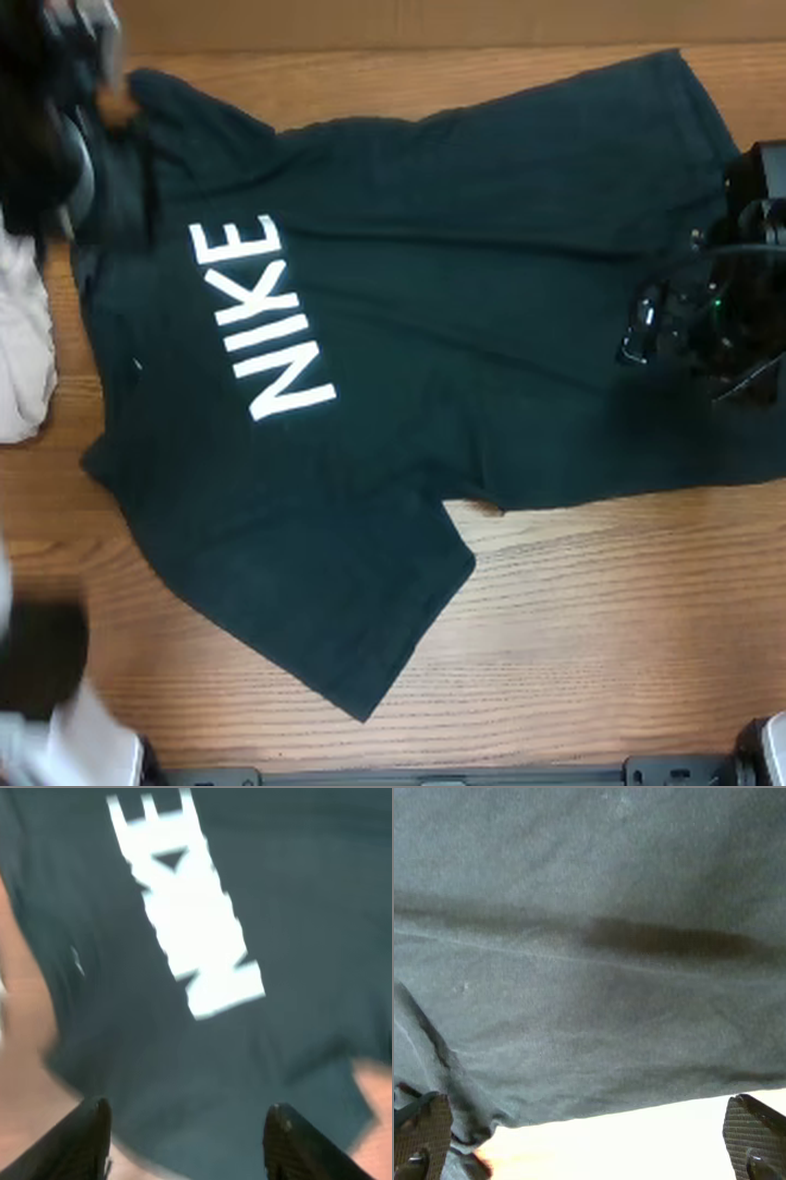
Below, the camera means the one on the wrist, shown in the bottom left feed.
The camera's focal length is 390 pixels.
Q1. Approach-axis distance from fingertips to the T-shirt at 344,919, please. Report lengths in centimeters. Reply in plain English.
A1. Only counting the approach direction, the T-shirt at 344,919 is forward of the fingertip plane by 33.8 centimeters.

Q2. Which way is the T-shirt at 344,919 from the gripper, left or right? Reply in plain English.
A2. With respect to the fingers, the T-shirt at 344,919 is located on the right.

